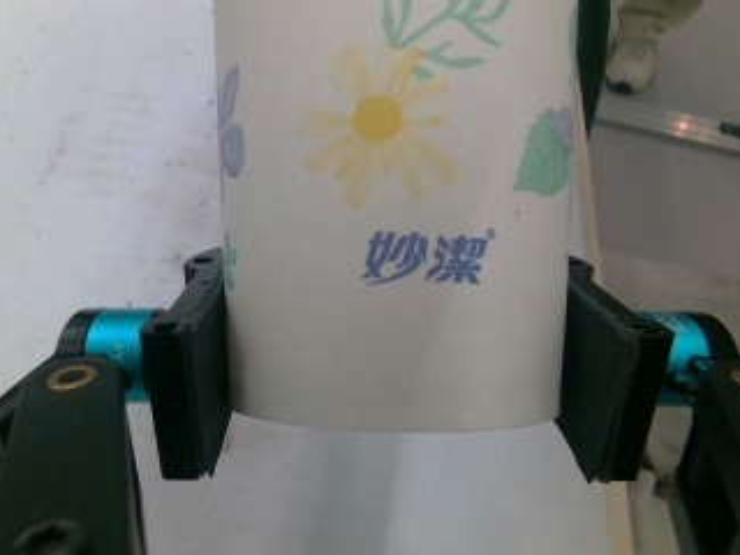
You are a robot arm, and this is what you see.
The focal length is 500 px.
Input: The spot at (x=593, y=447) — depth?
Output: 6.8 centimeters
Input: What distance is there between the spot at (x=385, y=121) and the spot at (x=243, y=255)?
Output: 2.4 centimeters
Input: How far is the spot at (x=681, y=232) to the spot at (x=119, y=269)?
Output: 127.6 centimeters
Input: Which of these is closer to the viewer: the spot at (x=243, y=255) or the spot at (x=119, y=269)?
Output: The spot at (x=243, y=255)
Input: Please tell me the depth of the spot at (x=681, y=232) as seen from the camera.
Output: 118.6 centimeters
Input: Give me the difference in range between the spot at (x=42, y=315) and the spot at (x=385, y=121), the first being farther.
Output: 13.9 centimeters
